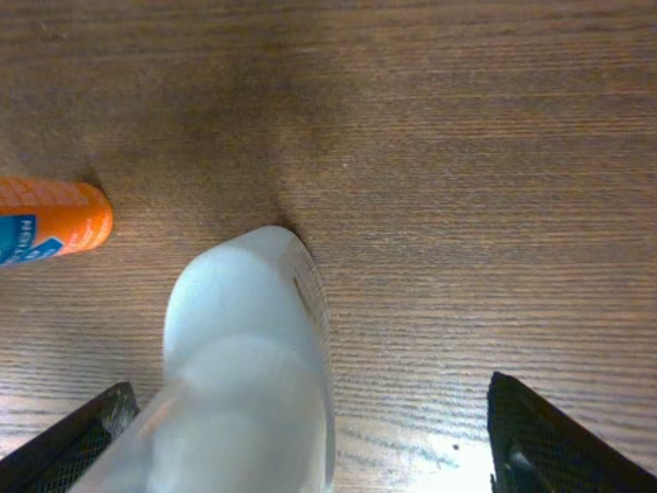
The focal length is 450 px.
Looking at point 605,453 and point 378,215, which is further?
point 378,215

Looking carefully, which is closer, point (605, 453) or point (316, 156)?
point (605, 453)

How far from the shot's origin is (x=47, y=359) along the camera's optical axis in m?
0.18

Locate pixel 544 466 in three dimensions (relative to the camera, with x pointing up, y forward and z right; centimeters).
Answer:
(-3.6, 7.5, 3.5)

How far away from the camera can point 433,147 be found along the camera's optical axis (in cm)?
17.4

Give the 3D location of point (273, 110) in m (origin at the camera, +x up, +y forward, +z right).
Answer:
(0.053, 0.172, -0.022)

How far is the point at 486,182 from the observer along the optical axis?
17.6 cm

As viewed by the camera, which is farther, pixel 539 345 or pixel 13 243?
pixel 539 345

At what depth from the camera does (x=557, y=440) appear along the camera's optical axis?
7.2 cm

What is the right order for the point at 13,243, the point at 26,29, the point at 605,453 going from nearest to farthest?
the point at 605,453, the point at 13,243, the point at 26,29

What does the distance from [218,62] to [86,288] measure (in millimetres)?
108

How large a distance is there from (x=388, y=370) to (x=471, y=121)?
0.340 ft

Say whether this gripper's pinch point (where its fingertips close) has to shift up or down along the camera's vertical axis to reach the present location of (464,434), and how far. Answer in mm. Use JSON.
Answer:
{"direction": "down", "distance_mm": 43}

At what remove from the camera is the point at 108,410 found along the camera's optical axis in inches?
3.14

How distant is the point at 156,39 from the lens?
6.65 inches

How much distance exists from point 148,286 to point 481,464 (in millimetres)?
157

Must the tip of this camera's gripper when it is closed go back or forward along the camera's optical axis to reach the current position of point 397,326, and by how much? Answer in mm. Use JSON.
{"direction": "forward", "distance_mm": 87}

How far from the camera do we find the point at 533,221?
0.583ft

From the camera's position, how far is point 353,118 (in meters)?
0.17

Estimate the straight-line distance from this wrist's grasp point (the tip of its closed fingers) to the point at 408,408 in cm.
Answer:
10.5

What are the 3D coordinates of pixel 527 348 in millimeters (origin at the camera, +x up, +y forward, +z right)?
(-41, 183, 79)

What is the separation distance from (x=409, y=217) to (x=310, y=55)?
74mm

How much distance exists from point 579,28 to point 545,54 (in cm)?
1.5

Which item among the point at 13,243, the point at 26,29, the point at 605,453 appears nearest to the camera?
the point at 605,453

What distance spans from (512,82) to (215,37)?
11.5 cm

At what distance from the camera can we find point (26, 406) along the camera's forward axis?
0.606ft

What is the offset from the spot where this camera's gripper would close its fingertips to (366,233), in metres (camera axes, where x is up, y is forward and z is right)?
(0.040, 0.083, 0.022)
